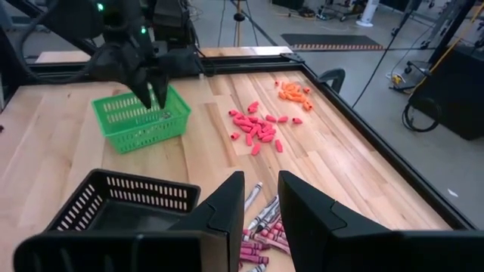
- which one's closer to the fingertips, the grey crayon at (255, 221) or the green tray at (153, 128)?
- the grey crayon
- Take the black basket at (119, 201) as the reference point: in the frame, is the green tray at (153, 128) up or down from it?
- up
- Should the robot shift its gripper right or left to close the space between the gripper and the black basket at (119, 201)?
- left
